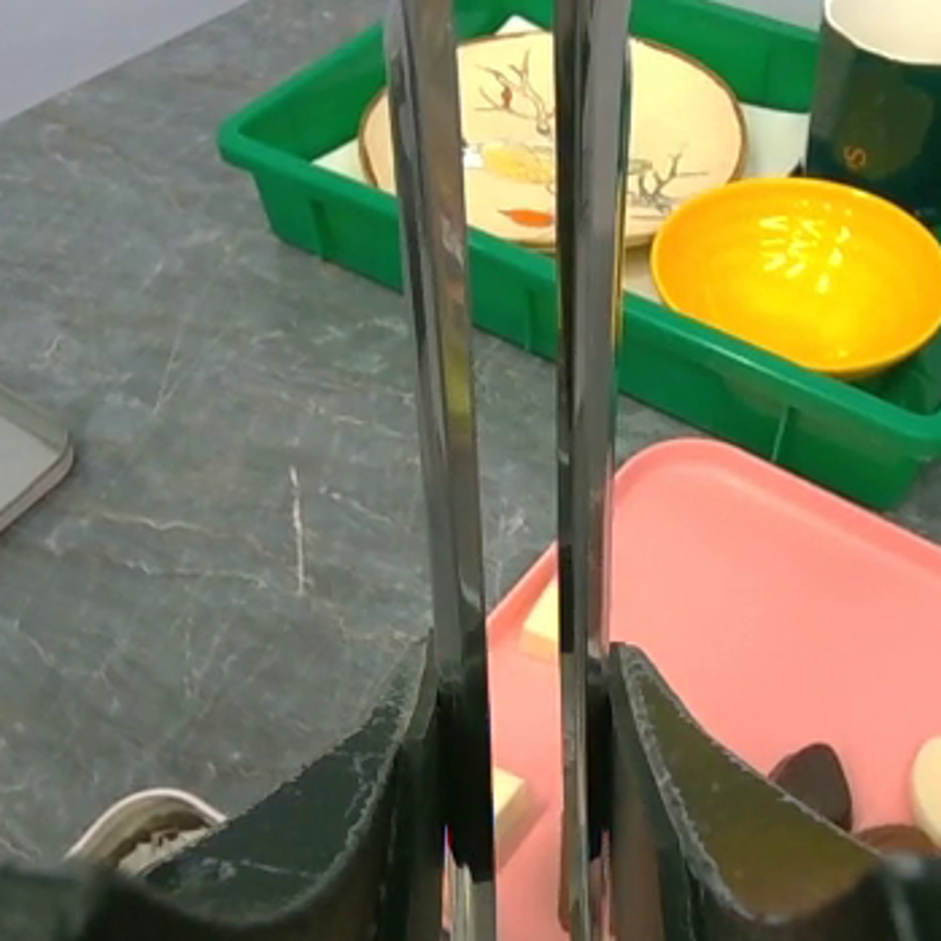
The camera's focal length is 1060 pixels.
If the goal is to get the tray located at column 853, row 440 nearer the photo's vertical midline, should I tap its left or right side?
right
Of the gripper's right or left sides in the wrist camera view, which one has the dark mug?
right
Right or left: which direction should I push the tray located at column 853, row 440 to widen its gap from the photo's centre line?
right
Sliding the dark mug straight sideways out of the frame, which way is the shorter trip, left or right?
right
